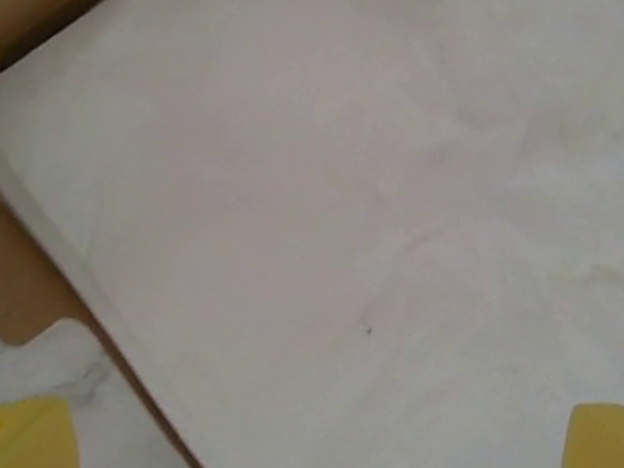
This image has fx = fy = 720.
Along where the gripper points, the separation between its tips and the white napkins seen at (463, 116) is 90 mm.
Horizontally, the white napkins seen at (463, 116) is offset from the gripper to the right.
